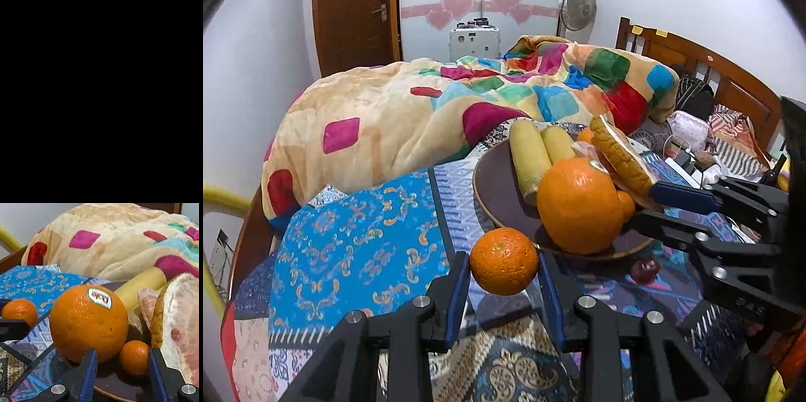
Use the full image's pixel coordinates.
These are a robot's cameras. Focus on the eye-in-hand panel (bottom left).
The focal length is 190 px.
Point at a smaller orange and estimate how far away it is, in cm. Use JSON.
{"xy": [135, 357], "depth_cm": 14.5}
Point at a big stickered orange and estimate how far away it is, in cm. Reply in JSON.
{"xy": [89, 323], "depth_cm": 13.3}
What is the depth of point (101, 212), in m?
0.679
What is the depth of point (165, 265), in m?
0.412
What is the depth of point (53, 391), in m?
0.071
